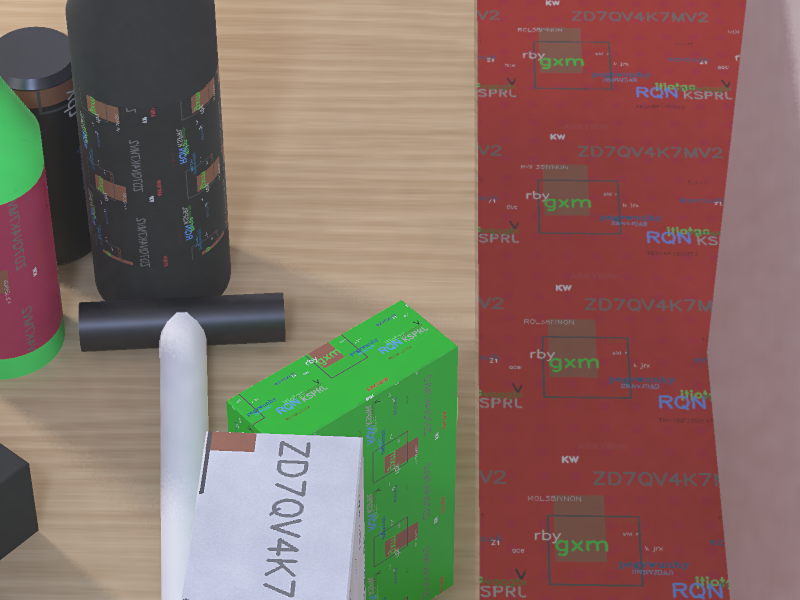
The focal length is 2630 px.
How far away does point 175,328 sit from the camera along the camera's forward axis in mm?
1401

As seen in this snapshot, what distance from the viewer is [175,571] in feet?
4.198

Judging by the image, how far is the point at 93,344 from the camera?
55.49 inches

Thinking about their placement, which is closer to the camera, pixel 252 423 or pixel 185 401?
pixel 252 423

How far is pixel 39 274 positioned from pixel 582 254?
1143 millimetres

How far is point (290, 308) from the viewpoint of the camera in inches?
57.01

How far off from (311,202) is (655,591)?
2.499 ft

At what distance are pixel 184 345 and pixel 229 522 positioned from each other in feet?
1.181

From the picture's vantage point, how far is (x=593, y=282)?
243.2cm

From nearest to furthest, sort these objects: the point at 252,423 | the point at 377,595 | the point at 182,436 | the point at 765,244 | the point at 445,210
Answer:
the point at 252,423 < the point at 377,595 < the point at 182,436 < the point at 445,210 < the point at 765,244

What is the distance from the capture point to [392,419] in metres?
1.186

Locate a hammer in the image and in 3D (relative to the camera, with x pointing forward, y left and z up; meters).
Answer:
(181,387), at (1.369, 0.114, -0.046)

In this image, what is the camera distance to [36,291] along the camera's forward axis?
1379 millimetres

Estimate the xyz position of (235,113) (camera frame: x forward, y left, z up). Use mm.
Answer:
(1570, 98, 111)

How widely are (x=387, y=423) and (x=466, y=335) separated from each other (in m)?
0.254

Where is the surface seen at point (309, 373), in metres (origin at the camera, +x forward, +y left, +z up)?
(1.176, 0.040, -0.033)

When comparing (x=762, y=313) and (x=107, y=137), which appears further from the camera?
(x=762, y=313)

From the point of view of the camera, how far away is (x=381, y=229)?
1.495 meters
